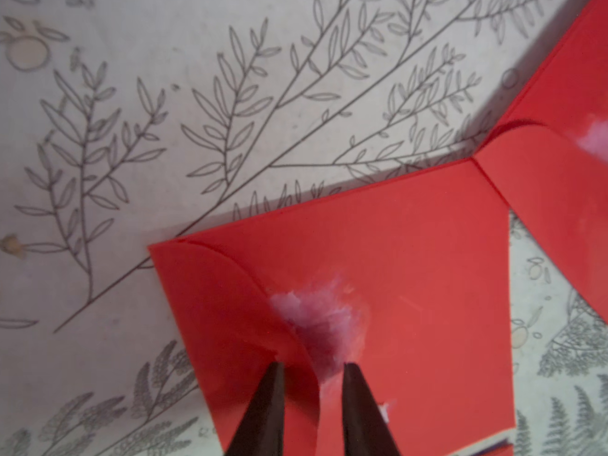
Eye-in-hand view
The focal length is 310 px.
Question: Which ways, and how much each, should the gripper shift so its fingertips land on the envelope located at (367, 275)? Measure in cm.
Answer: Right: 1.4 cm, up: 2.4 cm, forward: 1.4 cm.

